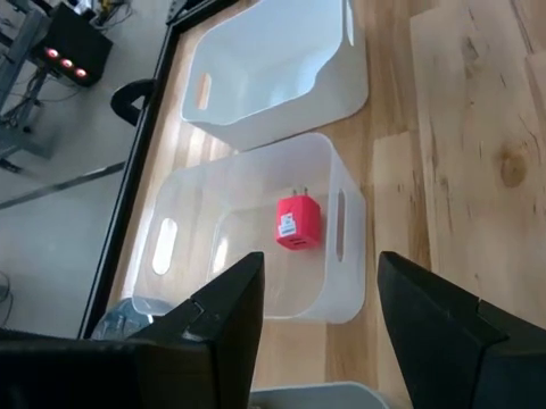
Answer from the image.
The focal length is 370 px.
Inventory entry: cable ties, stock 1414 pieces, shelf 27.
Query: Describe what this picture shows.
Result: A black gripper is above a wooden tabletop with plastic bins on it, and a small pinkish-red plug adapter with metal prongs lies in the translucent one.
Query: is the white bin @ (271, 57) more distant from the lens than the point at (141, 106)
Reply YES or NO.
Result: NO.
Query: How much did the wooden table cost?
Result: Can't tell from the photo.
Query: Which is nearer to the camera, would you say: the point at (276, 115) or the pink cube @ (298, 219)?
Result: The pink cube @ (298, 219).
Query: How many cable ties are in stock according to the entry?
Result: 1414 pieces
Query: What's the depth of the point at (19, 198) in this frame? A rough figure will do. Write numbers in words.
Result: Three hundred forty-six centimetres.
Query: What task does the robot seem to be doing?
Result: It seems to be picking up a small item from a plastic bin or placing it there.
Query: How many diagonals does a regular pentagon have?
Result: Five
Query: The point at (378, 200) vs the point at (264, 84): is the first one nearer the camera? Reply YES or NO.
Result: YES.
